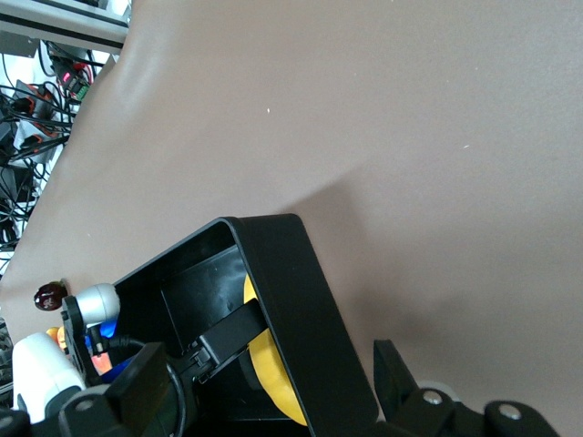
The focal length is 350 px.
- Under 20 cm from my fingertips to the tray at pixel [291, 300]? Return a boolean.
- true
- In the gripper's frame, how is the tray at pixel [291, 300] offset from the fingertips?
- right 1.0 cm, down 2.7 cm and forward 14.0 cm
